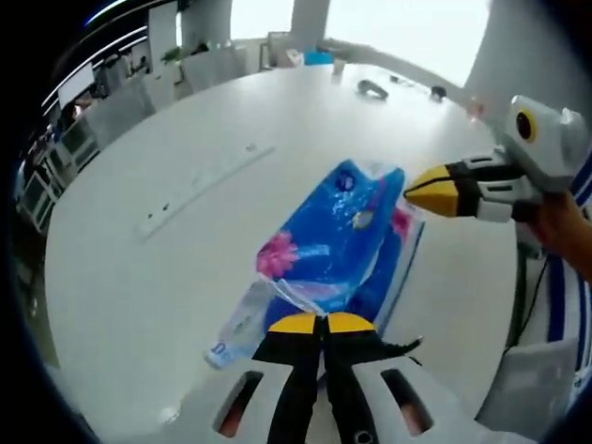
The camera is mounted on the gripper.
How far from the camera would you say the spot at pixel [237, 196] is (cm)? Roughly is fine. Return JSON.
Answer: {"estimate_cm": 30}
How far from the camera would you say the spot at pixel [209, 368] is (cm)? Roughly is fine. Return JSON.
Answer: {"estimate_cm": 16}
How far from the camera would you say the spot at pixel [473, 140] is (cm)? Roughly is fine. Return JSON.
Answer: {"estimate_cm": 55}
How far from the camera would you say the spot at pixel [395, 300] is (cm)? Roughly is fine. Return JSON.
Answer: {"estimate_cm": 21}
How far from the camera would you say the spot at pixel [268, 235] is (cm)? Roughly is fine. Return JSON.
Answer: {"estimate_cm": 26}
How far from the camera would you say the spot at pixel [306, 214] is (cm)? Roughly is fine. Return JSON.
Answer: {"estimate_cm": 16}
